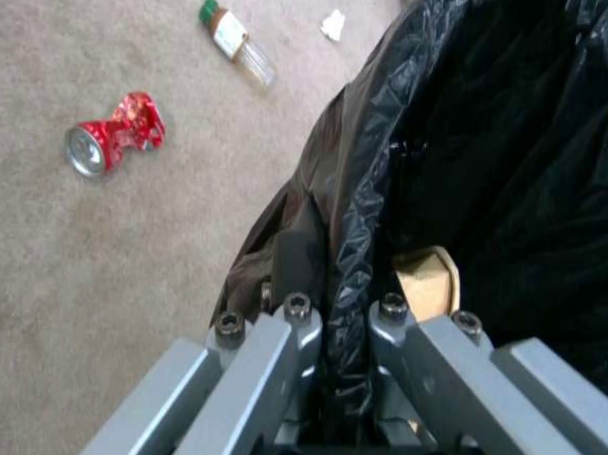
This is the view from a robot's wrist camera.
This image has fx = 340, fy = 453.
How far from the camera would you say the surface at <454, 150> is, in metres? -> Maybe 0.186 m.
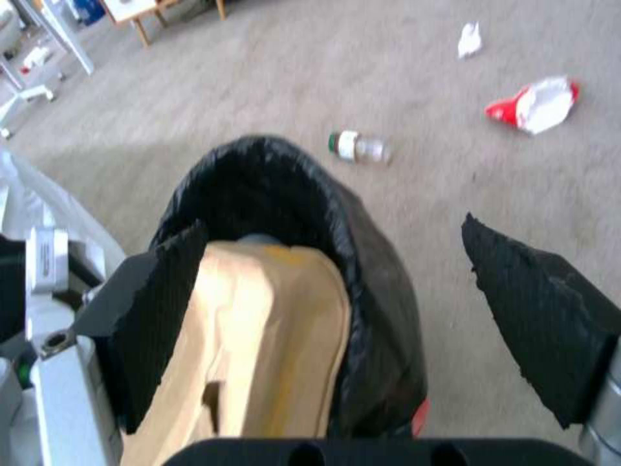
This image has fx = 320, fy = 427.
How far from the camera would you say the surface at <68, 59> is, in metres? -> Maybe 3.045 m.
